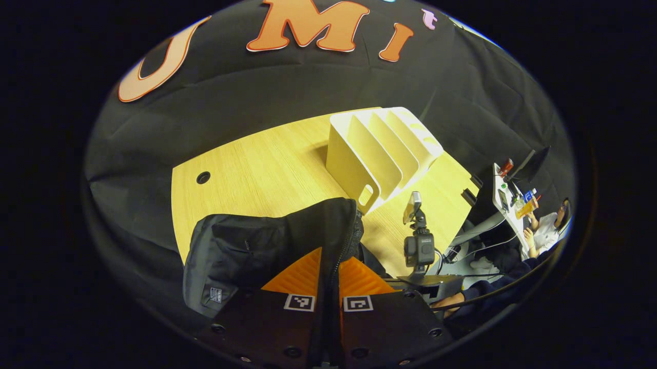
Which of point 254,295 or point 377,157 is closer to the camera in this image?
point 254,295

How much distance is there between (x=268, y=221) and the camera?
34.7 cm

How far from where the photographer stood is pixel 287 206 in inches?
16.94

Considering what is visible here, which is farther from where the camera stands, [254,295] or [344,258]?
[344,258]

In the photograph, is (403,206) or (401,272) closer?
(401,272)

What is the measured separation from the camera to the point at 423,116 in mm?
809

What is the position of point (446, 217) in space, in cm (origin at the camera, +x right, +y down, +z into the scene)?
(42.4, 11.9, 46.7)

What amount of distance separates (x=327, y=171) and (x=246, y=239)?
332 millimetres

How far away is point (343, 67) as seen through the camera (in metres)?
0.475

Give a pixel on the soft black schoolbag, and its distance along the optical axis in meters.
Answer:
(256, 246), 0.300 meters

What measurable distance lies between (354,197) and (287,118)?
1.536 feet

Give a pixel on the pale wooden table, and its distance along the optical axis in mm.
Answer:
(267, 169), 496 mm

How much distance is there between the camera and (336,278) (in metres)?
0.092

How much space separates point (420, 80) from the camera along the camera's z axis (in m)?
0.568

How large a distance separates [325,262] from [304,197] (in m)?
0.350

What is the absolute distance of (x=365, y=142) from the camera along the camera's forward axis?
1.358 feet

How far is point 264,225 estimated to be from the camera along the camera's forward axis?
1.103 ft

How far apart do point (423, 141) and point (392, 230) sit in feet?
1.156

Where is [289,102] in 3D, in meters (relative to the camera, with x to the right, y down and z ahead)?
(-0.146, -0.375, 0.538)

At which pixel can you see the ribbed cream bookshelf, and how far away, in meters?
(380,154), 0.388 meters
